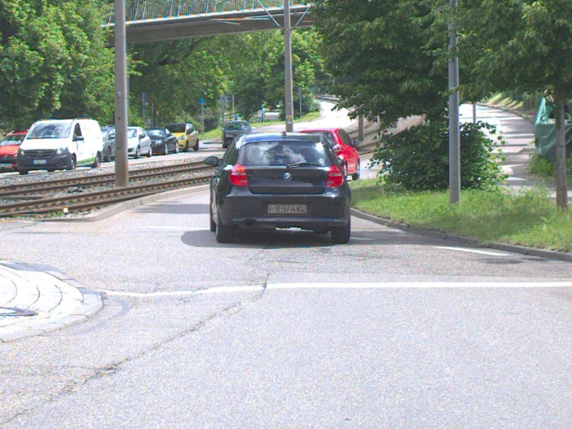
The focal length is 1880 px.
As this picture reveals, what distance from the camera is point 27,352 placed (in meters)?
12.9

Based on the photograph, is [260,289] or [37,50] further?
[37,50]

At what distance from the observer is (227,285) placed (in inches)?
743

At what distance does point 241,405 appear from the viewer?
10.5 meters

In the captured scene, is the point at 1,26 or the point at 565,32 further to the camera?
the point at 1,26

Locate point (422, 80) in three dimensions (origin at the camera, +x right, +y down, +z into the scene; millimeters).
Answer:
(2534, -2484, 35154)

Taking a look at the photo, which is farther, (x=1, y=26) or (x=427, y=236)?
(x=1, y=26)

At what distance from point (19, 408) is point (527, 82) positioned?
17.1 meters

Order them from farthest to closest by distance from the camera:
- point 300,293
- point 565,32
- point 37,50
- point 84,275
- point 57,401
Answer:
point 37,50, point 565,32, point 84,275, point 300,293, point 57,401

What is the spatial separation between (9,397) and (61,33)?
69.0m

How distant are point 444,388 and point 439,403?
1.67 ft

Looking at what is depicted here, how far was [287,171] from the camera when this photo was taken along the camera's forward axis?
22887 millimetres

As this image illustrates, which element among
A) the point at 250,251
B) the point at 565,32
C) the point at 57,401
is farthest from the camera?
the point at 565,32

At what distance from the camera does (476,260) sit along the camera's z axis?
71.8 ft

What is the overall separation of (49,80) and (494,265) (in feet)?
192

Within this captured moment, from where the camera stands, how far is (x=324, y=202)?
76.0 ft

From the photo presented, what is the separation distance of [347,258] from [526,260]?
207 cm

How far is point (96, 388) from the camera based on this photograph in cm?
1106

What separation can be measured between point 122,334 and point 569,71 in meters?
14.2

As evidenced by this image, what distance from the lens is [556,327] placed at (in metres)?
15.0

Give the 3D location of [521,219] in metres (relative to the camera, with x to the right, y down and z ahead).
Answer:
(3.20, 0.06, 25.79)

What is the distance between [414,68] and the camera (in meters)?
35.1

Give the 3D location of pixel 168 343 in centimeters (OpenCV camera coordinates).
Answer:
(-84, 92, 1348)
